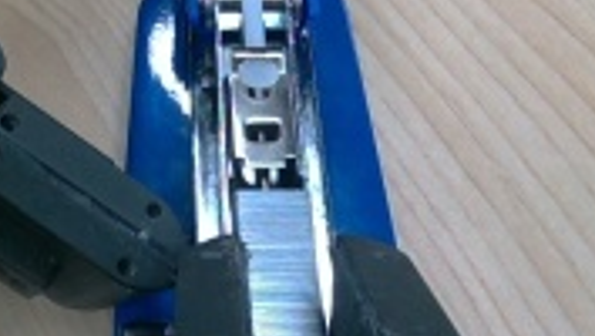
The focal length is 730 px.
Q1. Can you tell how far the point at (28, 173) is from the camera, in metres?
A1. 0.107m from the camera.

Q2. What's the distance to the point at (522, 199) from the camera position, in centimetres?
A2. About 16.8cm from the camera.

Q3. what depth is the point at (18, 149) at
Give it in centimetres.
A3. It's roughly 10.7cm from the lens.

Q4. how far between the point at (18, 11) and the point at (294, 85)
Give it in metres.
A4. About 0.085m.

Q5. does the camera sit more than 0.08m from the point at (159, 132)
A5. yes

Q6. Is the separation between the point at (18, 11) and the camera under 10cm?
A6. no

